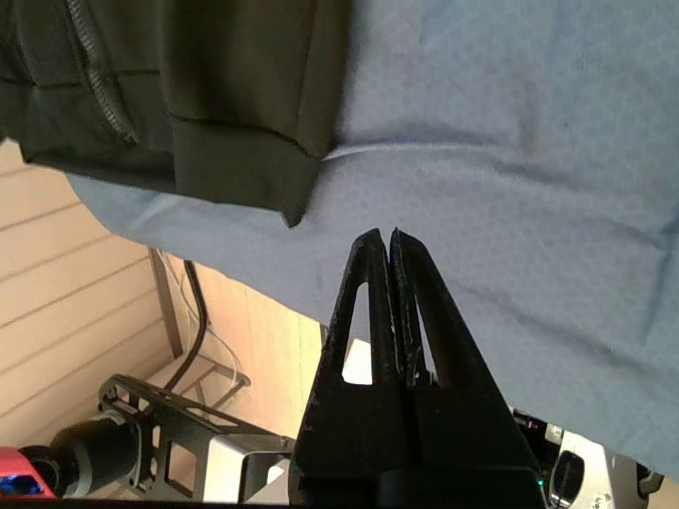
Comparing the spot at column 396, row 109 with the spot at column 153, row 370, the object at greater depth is the spot at column 153, row 370.
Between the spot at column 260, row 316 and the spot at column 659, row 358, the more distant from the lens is the spot at column 260, row 316.
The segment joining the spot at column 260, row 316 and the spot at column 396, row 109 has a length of 4.5 feet.
